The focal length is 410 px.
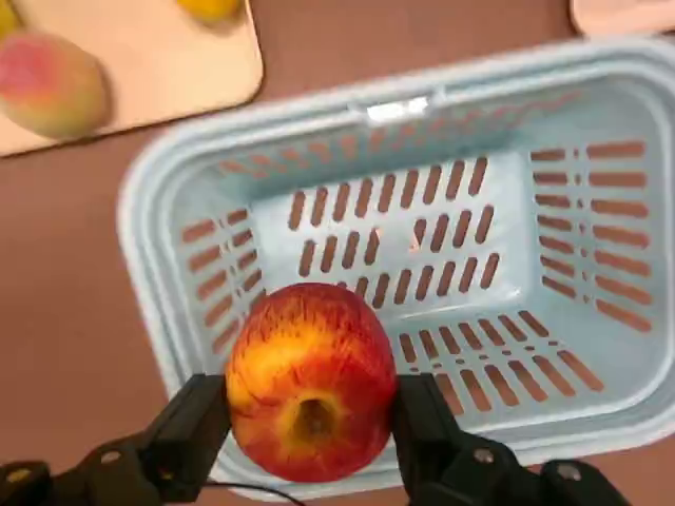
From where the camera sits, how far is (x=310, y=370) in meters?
0.12

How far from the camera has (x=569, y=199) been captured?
0.32 m

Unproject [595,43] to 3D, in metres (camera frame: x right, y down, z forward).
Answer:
(0.124, -0.104, 0.197)

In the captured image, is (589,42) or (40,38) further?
(40,38)

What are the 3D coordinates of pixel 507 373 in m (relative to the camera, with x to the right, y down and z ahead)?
(0.126, 0.088, 0.306)

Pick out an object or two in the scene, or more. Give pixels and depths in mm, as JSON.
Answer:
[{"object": "light blue basket", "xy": [443, 264], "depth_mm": 401}, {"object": "red apple", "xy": [312, 382], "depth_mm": 122}]

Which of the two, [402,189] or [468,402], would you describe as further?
[402,189]

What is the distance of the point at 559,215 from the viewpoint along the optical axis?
33.6cm

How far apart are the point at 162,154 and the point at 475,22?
0.30 m

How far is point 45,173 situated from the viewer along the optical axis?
39.1cm

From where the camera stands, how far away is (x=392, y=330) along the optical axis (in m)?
0.41

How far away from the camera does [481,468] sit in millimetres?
89

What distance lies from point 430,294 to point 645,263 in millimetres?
188

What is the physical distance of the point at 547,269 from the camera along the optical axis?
37.2 cm

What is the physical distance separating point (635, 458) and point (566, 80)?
0.45 metres

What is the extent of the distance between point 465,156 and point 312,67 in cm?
16.2

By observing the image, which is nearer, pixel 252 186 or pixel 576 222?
pixel 576 222

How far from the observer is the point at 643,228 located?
0.25m
